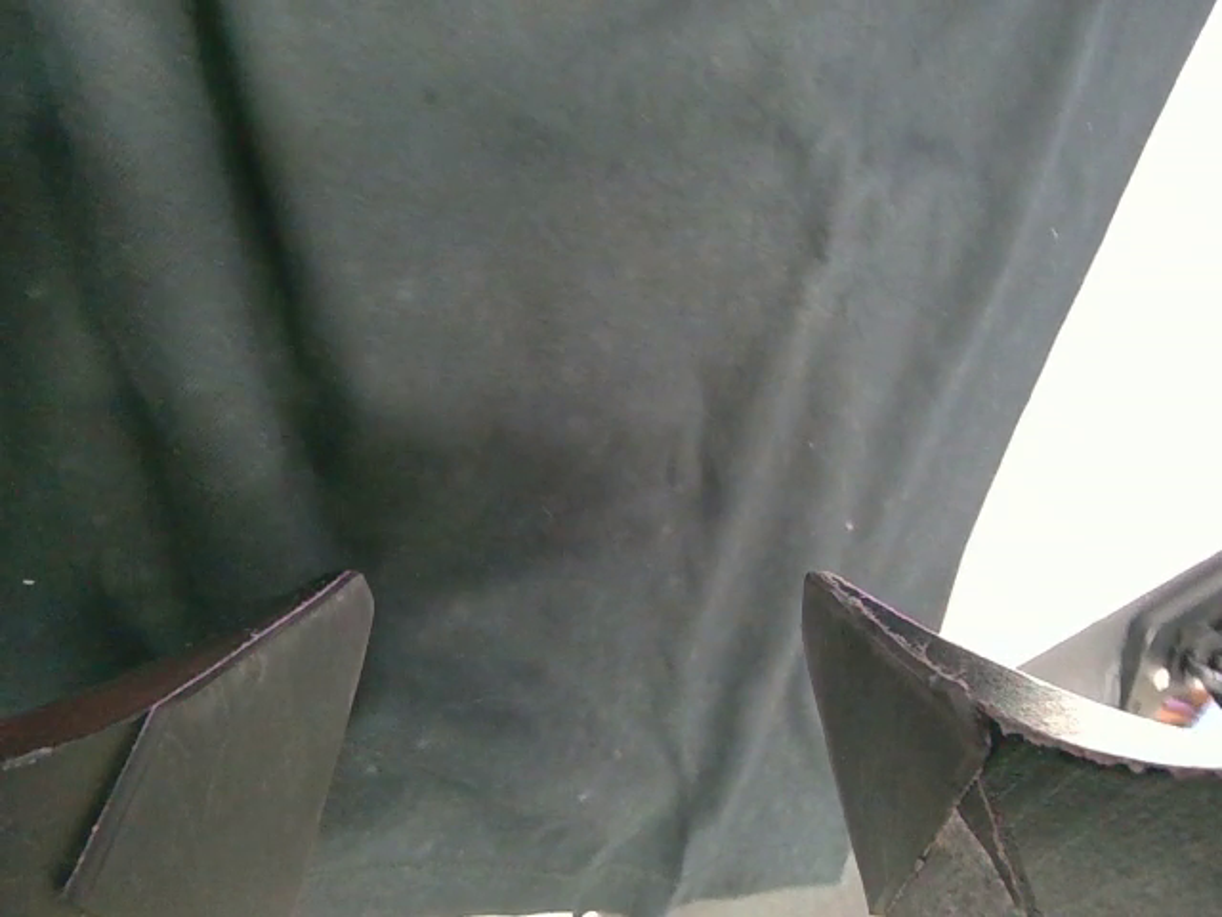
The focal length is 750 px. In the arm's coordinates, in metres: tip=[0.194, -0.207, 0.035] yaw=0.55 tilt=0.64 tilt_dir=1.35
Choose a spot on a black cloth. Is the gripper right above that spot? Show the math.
Black cloth: pixel (583, 319)
Spot straight below the gripper: (528, 527)
Offset right in the image ≈ 0.013 m
Offset up in the image ≈ 0.047 m
Image right, in the arm's axes = (cos(yaw), sin(yaw)) = (cos(0.55), sin(0.55)) = (0.853, 0.523)
Image up, in the arm's axes = (-sin(yaw), cos(yaw)) = (-0.523, 0.853)
Move = offset right * image right + offset up * image up = 0.013 * (0.853, 0.523) + 0.047 * (-0.523, 0.853) = (-0.013, 0.047) m
New position = tip + move = (0.194, -0.207) + (-0.013, 0.047) = (0.181, -0.160) m
Distance to move = sqrt((-0.013)^2 + 0.047^2) = 0.049 m
Lined up (within 0.02 m)? 0.049 >= 0.02, so no
